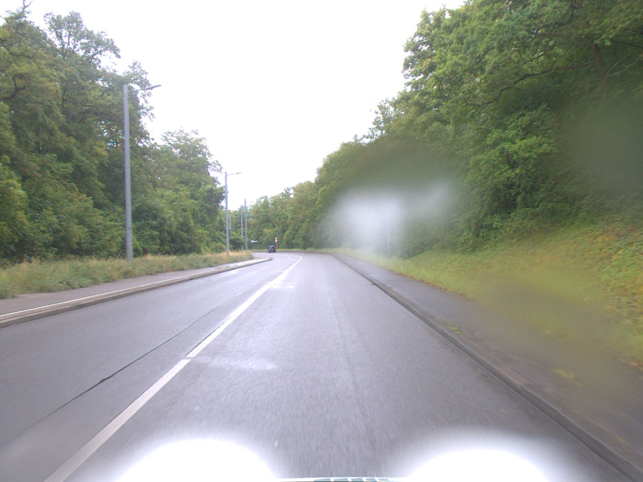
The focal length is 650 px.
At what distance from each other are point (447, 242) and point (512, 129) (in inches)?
428

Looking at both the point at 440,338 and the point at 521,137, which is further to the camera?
the point at 521,137

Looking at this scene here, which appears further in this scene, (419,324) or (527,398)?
(419,324)

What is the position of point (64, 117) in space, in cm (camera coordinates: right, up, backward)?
(-1621, 745, -4109)

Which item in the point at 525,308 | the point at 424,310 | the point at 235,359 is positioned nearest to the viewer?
the point at 235,359

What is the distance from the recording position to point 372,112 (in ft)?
210

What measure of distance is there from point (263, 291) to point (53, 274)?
6.68m

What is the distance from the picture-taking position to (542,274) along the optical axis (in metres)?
18.0

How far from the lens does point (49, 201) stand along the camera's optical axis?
31.6 meters

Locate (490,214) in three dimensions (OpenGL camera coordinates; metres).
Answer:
(7.17, 1.07, -27.49)

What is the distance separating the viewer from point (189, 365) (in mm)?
8144

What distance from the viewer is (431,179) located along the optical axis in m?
37.6

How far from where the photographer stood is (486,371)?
24.7ft

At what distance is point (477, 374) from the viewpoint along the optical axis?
24.4ft

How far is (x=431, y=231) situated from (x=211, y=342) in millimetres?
30846

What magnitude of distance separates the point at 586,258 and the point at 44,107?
101 ft

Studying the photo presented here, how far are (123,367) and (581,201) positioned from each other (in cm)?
1858

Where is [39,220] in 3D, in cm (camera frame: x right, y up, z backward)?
(-1265, 89, -2926)

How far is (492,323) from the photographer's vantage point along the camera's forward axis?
34.9 ft

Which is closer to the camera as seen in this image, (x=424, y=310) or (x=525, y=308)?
(x=525, y=308)

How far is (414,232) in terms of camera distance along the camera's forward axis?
41964mm

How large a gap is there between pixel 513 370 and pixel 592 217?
625 inches

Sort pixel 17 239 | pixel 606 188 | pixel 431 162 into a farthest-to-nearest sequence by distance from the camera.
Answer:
pixel 431 162, pixel 17 239, pixel 606 188
